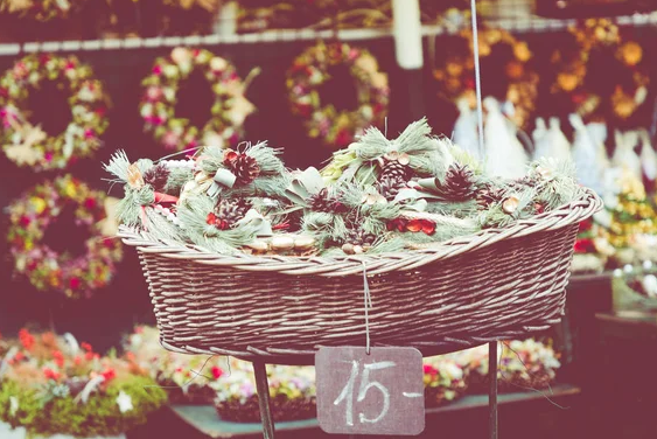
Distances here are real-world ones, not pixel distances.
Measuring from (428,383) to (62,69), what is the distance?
7.13ft

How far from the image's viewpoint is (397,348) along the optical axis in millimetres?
1428

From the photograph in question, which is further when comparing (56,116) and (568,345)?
(56,116)

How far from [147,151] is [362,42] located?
1.17 metres

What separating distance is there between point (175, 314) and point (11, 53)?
9.37 ft

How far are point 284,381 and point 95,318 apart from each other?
4.34ft

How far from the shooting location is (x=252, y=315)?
1.51 metres

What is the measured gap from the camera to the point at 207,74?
4.17 meters

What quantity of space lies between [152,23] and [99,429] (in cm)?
205

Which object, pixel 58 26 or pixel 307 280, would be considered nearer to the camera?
pixel 307 280

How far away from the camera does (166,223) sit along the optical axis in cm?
163

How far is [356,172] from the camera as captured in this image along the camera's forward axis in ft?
5.95

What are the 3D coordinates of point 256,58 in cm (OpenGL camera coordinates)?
(-35, 78, -432)

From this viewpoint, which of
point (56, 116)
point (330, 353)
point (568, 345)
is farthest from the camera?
point (56, 116)

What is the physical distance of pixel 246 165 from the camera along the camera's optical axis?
5.63ft

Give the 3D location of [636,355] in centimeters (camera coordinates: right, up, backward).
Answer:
(116, -51, -333)

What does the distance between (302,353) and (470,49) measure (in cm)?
312

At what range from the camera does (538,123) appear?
435 centimetres

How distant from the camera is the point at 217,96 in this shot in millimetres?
4156

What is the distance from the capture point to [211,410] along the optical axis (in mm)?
3354

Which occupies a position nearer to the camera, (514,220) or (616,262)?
(514,220)

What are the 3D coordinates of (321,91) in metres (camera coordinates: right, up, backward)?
(-0.03, 0.63, -4.36)

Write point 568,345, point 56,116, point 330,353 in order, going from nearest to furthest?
point 330,353
point 568,345
point 56,116
